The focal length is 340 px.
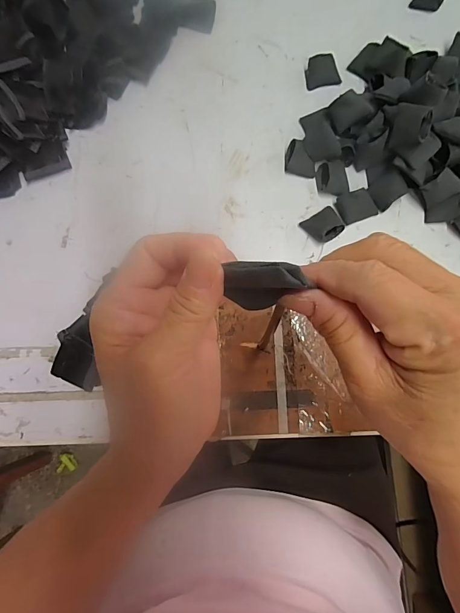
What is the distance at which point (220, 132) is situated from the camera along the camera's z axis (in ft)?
1.429

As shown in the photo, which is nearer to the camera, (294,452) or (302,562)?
(302,562)

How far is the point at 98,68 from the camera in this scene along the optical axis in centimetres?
40.8

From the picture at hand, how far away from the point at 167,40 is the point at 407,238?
402 millimetres

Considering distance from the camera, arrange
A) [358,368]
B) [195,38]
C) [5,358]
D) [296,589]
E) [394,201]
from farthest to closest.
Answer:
[195,38] > [394,201] > [5,358] > [296,589] > [358,368]

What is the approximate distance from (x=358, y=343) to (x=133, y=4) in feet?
1.841

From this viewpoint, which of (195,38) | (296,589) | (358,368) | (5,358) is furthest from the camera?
(195,38)

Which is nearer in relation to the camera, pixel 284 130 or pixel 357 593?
pixel 357 593

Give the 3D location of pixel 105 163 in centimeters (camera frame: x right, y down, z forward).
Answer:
(-15.5, -17.9, 42.7)

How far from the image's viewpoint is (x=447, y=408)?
129 millimetres

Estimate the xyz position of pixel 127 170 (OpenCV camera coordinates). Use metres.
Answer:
(-0.126, -0.168, 0.423)

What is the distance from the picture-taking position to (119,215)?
0.408m

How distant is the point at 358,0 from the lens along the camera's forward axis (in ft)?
1.584

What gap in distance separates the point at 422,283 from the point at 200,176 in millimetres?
346

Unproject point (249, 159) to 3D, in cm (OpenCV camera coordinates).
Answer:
(2.4, -18.4, 42.9)

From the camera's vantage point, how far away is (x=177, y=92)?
44.7cm

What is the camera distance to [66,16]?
0.439 m

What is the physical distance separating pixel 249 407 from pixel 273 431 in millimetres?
34

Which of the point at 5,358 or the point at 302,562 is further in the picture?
the point at 5,358

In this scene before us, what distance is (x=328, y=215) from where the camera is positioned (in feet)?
1.333

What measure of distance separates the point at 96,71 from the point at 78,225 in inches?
7.29

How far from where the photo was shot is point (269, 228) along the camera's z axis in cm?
40.6

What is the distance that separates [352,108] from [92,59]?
1.015 ft
